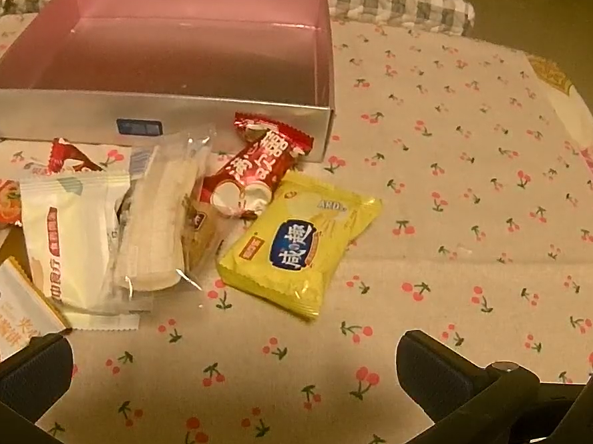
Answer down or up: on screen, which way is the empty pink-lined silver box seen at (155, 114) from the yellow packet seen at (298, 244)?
Up
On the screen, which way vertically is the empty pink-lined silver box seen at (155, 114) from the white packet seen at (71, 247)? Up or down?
Up
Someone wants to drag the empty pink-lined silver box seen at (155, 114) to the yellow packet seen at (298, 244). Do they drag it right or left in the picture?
Right
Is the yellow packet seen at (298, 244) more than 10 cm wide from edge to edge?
No
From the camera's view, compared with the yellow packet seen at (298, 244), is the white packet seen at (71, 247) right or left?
Left
